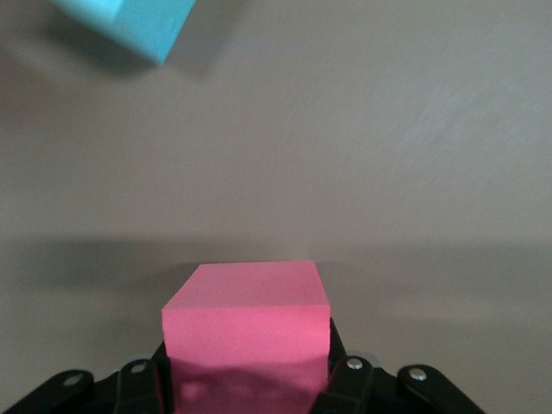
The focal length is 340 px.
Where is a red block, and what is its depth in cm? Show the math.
Position in the image: (246, 325)
Edge pixels: (165, 337), (329, 337)
Span in the image = 329 - 165 = 164 px
Real span: about 5.9 cm
Depth = focal length * real span / span in the image = 340 * 5.9 / 164 = 12.2 cm
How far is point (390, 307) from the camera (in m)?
0.206
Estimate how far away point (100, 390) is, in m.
0.107
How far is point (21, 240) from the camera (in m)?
0.213
